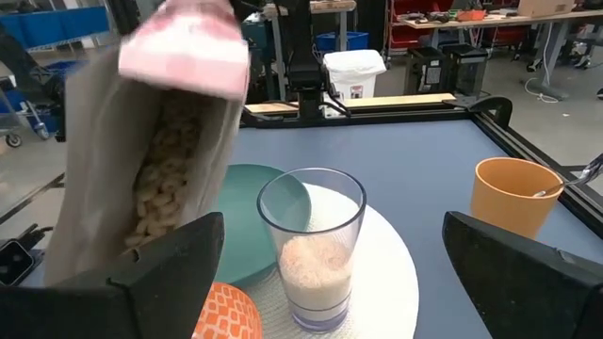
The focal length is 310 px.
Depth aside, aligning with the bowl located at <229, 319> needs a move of 68 millimeters to the left and 136 millimeters down.
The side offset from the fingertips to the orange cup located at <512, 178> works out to 228 millimeters to the right.
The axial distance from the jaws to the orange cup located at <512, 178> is 225 millimeters.
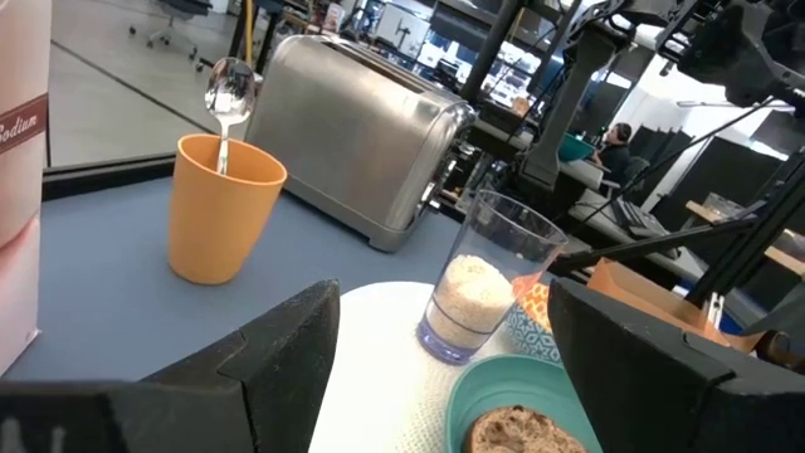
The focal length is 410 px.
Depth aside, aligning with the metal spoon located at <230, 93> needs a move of 153 millimeters to the left and 48 millimeters up.
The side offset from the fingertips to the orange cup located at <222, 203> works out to 146 millimeters to the left.
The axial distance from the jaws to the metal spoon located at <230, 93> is 250 millimeters.
